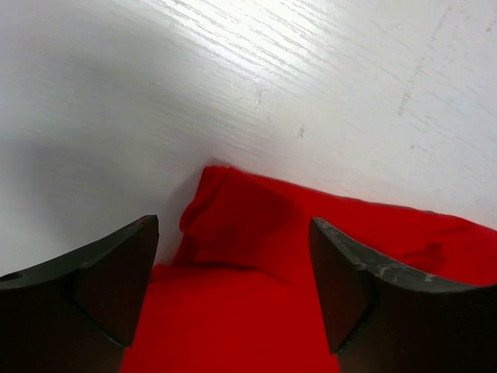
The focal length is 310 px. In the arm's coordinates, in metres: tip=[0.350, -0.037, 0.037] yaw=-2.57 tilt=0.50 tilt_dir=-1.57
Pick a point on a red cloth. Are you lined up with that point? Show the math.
Red cloth: at (234, 307)
Where the gripper would land: (220, 199)
Gap right in the image ~ 0.007 m
Gap up in the image ~ -0.089 m
Image right, in the arm's axes = (cos(yaw), sin(yaw)) = (cos(-2.57), sin(-2.57)) = (-0.841, -0.541)
Image up, in the arm's axes = (-sin(yaw), cos(yaw)) = (0.541, -0.841)
Move = gap right * image right + gap up * image up = 0.007 * (-0.841, -0.541) + (-0.089) * (0.541, -0.841) = (-0.054, 0.071) m
Target = tip + move = (0.350, -0.037) + (-0.054, 0.071) = (0.296, 0.034) m
Length of the move = sqrt((-0.054)**2 + 0.071**2) = 0.089 m
Lined up (within 0.02 m)? 0.089 >= 0.02, so no
